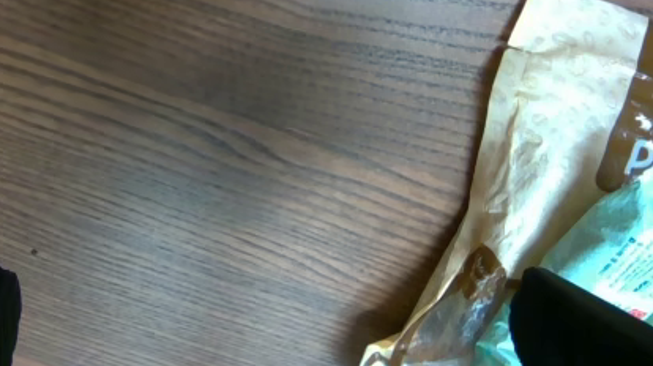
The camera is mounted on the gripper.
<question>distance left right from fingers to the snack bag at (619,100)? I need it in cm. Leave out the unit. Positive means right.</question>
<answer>13.5</answer>
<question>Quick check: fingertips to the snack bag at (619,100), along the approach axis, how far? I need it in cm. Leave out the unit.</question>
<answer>10.1</answer>
